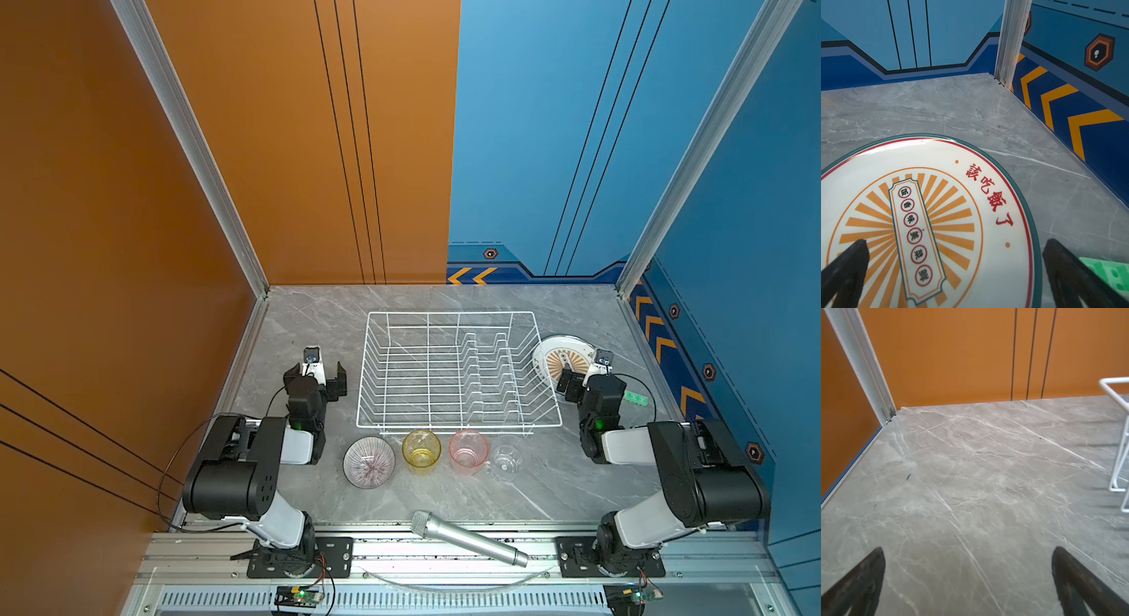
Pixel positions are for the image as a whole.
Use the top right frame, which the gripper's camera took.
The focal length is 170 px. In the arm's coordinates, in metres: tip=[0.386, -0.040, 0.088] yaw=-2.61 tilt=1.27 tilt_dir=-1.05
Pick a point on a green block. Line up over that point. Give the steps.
Green block: at (1123, 277)
Where the gripper would land: (955, 272)
Gap right in the picture ≈ 0.143 m
Gap up in the picture ≈ 0.000 m
Picture right, in the arm's axes = (cos(yaw), sin(yaw)) = (cos(-2.61), sin(-2.61)) = (-0.862, -0.507)
Picture up, in the arm's axes = (-sin(yaw), cos(yaw)) = (0.507, -0.862)
Move = gap right × picture right + gap up × picture up = 0.143 × (-0.862, -0.507) + 0.000 × (0.507, -0.862) = (-0.123, -0.073) m
New position = tip + move = (0.386, -0.040) + (-0.123, -0.073) = (0.263, -0.113) m
Distance to move = √((-0.123)² + (-0.073)²) = 0.143 m
Already lined up (within 0.02 m)? 0.143 ≥ 0.02, so no
